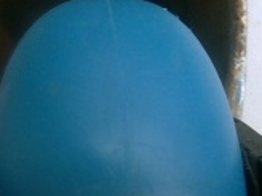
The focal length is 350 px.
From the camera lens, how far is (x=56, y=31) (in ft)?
0.270

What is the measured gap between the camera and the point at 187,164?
0.242 ft

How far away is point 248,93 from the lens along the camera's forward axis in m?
0.316

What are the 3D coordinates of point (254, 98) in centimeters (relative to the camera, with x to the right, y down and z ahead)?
(10.3, 0.0, 31.8)

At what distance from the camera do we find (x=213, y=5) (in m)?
0.138

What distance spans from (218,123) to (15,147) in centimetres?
4.6

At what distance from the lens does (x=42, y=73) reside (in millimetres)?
76

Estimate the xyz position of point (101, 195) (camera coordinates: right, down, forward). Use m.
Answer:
(-0.006, 0.019, 0.066)

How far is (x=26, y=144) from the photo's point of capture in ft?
0.233

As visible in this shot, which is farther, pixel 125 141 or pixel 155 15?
pixel 155 15

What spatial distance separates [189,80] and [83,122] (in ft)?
0.088

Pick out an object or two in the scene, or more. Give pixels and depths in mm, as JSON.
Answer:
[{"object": "blue bottle", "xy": [114, 134], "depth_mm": 71}]

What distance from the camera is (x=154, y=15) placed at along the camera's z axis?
3.55 inches

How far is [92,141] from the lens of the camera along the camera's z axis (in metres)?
0.069

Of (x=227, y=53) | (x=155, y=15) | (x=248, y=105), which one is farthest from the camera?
(x=248, y=105)

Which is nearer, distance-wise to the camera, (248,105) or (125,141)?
(125,141)

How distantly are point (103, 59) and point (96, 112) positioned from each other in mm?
13

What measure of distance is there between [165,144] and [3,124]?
3.6 centimetres
